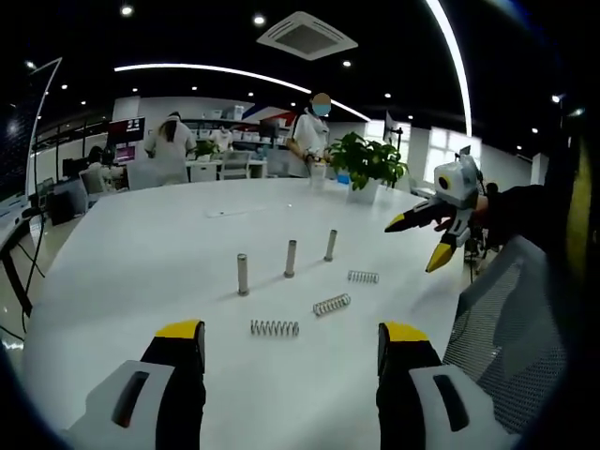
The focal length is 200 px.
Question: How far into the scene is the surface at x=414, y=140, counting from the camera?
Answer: 431 cm.

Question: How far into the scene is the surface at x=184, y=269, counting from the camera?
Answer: 28 cm.

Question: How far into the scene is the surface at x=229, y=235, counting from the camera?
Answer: 41 cm.

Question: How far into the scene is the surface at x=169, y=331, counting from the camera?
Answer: 8 cm.

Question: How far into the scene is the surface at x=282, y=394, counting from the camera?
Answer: 13 cm.

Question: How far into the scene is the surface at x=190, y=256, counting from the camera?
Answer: 32 cm.

